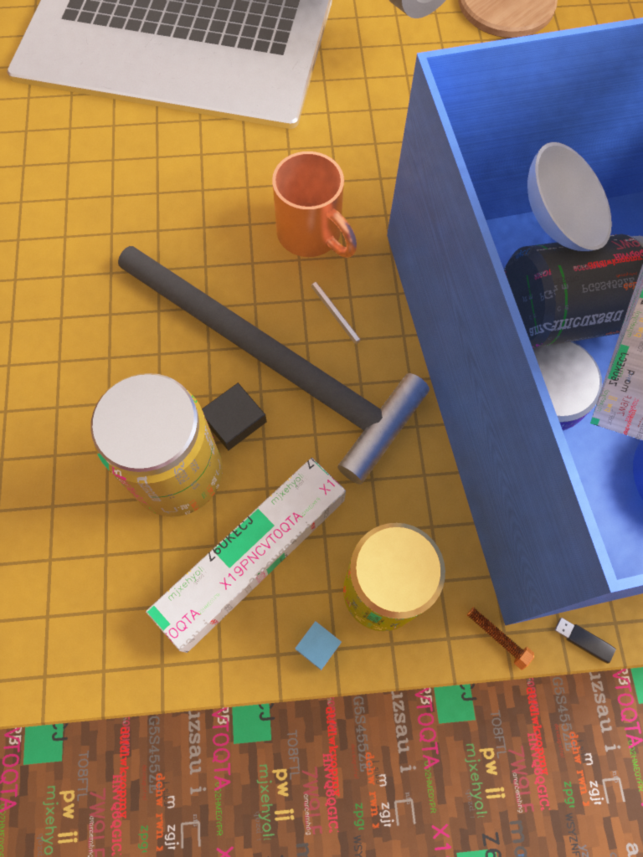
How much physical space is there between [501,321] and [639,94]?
304mm

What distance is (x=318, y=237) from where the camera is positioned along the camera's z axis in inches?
26.70

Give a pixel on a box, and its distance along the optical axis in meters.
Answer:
[246,556], 0.563 meters

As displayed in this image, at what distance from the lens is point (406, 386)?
0.63 m

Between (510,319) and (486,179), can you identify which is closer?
(510,319)

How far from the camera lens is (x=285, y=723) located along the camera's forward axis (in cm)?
127.2

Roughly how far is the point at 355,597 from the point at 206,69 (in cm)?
61.6

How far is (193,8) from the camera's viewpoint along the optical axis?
80.9 centimetres

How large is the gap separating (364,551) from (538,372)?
6.61 inches

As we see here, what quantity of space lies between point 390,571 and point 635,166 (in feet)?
1.63

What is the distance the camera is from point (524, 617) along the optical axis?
1.733 ft

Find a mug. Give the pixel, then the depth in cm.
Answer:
(311,189), 70.5 cm

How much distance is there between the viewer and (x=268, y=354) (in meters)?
0.64

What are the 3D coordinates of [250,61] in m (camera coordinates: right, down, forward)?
(-0.080, -0.415, 0.783)

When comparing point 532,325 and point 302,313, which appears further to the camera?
point 302,313

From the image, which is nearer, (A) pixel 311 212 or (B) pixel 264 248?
(A) pixel 311 212

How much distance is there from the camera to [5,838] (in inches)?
47.34

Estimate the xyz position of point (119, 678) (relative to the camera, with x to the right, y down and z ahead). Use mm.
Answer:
(-165, 204, 564)

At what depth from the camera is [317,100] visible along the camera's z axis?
0.78 m
